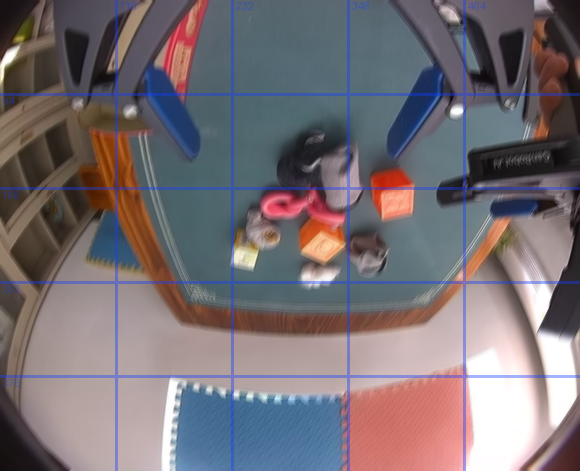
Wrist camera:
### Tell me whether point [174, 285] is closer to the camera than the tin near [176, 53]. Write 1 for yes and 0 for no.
0

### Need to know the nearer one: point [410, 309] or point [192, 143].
point [192, 143]

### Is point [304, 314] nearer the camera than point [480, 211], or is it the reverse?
point [480, 211]

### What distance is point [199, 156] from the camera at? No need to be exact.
30 cm

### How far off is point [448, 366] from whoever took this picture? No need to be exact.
61 cm

